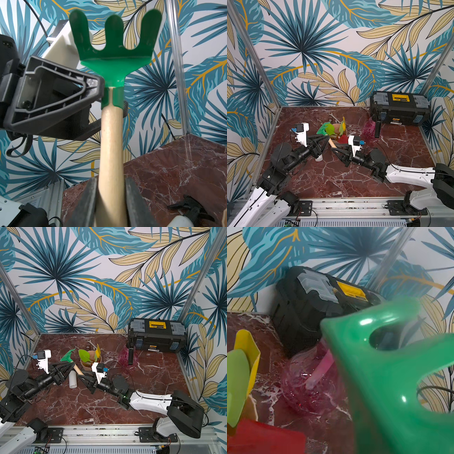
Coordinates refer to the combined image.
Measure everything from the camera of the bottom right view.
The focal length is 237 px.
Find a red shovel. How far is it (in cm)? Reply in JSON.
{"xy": [263, 452], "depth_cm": 29.6}
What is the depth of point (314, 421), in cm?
54.7
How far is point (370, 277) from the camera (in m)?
0.983
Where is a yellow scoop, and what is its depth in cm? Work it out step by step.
Location: (247, 348)
Edges: (241, 329), (255, 379)
Size in the image = √((255 - 241)² + (379 - 329)²) = 52 px
Real size ≈ 6.8 cm
Distance from the camera = focal length · real size / size in the image = 237 · 6.8 / 52 = 31.0 cm
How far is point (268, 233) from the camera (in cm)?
60.5
